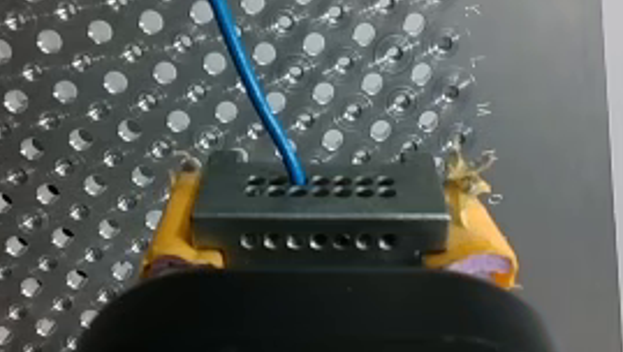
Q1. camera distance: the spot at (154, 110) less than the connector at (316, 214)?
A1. No.

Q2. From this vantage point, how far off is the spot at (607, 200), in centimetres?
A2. 32.7 cm.

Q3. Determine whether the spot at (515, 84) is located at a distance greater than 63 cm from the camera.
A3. No.

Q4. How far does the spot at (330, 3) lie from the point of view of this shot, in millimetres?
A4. 296 mm.

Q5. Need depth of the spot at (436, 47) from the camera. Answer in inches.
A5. 11.9 in.

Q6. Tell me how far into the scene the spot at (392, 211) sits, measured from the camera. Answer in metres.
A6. 0.119 m.

